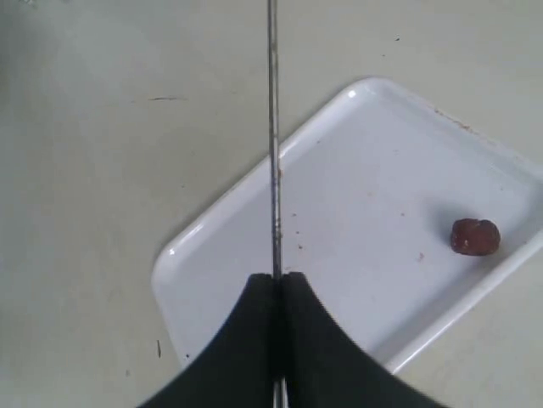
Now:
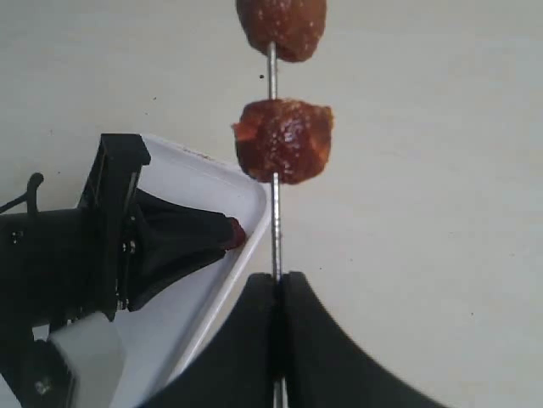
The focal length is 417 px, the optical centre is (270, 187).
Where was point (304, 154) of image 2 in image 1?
moved
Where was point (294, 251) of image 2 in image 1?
out of view
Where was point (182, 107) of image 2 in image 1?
[434, 58]
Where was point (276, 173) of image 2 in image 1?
moved
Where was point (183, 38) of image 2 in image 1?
out of view
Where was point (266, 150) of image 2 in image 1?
moved
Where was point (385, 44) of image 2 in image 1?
out of view
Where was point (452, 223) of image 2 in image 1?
out of view
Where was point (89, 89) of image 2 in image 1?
[317, 13]
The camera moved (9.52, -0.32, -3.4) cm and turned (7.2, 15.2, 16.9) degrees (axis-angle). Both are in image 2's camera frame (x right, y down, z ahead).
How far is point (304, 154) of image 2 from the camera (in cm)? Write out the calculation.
Same point in image 1: it moved, so can't triangulate
Depth ≈ 10.1 cm
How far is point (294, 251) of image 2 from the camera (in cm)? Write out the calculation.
Same point in image 1: out of view, so can't triangulate
Depth ≈ 28.7 cm
